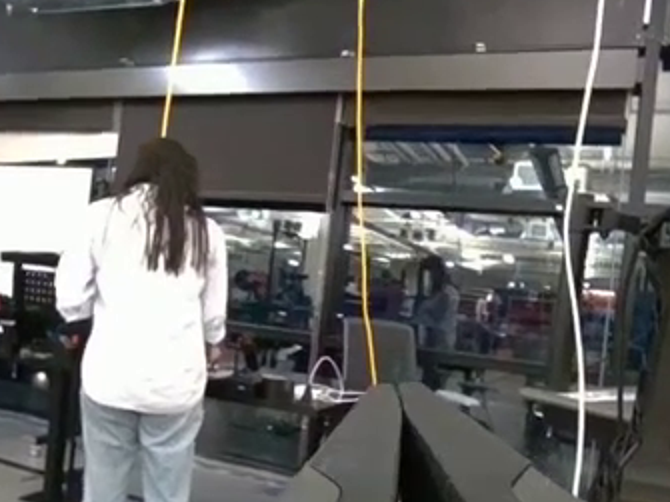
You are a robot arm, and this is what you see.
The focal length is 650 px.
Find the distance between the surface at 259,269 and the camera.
approximately 3.73 meters
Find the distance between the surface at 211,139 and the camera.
approximately 3.76 meters
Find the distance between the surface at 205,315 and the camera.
approximately 1.87 meters
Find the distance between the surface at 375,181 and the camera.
approximately 3.60 meters
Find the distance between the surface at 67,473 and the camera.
approximately 2.95 meters
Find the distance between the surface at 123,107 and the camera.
approximately 4.04 meters
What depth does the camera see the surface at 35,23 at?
approximately 4.41 meters
